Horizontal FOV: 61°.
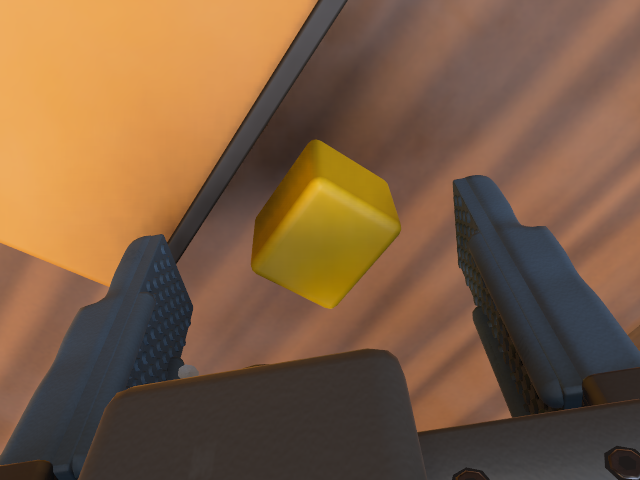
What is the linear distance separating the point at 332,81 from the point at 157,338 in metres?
0.115

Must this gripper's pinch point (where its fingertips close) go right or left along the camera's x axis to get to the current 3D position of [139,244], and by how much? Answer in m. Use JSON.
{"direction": "left", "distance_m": 0.048}

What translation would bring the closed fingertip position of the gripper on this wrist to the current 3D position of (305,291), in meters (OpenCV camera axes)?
(-0.003, 0.013, 0.001)

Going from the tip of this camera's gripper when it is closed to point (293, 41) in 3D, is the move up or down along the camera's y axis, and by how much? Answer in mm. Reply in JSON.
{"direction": "up", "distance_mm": 54}

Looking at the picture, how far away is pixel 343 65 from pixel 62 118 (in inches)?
3.84

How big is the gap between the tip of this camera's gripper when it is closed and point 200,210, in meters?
0.037

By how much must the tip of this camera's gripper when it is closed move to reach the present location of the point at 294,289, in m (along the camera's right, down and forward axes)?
(-0.006, 0.012, 0.001)

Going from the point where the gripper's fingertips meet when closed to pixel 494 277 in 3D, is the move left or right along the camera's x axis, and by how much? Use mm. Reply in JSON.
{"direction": "right", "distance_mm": 37}

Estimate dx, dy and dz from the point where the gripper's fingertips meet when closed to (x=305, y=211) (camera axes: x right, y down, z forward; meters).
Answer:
(-0.002, -0.010, -0.014)

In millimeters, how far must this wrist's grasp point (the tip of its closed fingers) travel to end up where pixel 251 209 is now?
78

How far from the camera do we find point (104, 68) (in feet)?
0.470

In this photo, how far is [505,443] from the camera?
6.8 centimetres

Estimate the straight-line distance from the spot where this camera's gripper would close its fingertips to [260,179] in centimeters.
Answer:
7.3

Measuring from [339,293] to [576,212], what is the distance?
0.130m

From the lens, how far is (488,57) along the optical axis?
7.80 inches

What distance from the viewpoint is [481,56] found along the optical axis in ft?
0.650

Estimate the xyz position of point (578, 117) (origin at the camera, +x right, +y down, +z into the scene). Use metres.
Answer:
(0.100, -0.047, 0.211)

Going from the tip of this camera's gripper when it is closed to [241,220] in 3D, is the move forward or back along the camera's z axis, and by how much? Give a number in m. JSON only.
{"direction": "forward", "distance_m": 0.074}

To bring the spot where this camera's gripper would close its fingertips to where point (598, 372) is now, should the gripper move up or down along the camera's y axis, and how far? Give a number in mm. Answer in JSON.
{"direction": "down", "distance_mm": 18}

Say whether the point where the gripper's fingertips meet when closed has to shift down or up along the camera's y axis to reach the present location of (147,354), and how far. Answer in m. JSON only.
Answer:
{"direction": "down", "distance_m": 0.025}
